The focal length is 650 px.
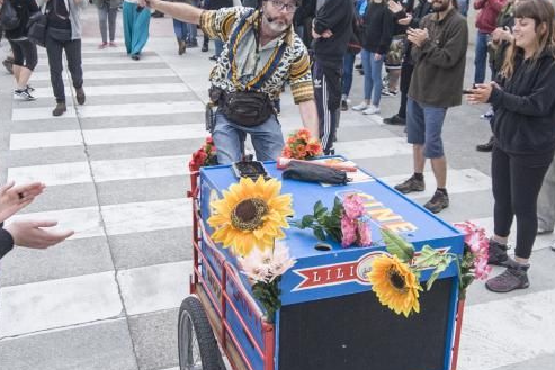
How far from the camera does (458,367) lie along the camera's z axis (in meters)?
3.91

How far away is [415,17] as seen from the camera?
27.2ft

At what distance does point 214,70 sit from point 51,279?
1.92 m

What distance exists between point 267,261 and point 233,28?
2420 mm

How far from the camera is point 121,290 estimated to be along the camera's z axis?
4.85 meters

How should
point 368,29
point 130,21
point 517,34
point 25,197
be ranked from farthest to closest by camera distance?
point 130,21, point 368,29, point 517,34, point 25,197

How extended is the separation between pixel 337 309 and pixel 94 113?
701 cm

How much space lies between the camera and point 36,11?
8.99 metres

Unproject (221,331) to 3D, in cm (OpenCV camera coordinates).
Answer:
(-26, 72, 334)

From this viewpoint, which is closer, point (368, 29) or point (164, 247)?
point (164, 247)

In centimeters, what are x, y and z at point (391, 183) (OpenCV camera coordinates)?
(119, -1, 671)

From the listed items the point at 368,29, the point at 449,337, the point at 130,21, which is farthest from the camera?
the point at 130,21

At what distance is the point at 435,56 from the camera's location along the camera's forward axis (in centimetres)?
580

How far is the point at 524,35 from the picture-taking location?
4.25 m

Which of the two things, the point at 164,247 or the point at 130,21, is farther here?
the point at 130,21

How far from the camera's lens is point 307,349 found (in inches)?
108

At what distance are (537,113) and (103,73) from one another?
27.8ft

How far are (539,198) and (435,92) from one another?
1.37 metres

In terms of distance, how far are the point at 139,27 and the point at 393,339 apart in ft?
34.0

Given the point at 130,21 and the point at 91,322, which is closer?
the point at 91,322

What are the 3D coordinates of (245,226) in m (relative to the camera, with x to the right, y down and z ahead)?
(-0.11, 0.16, 2.58)

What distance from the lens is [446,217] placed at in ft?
19.7

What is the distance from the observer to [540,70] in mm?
4262
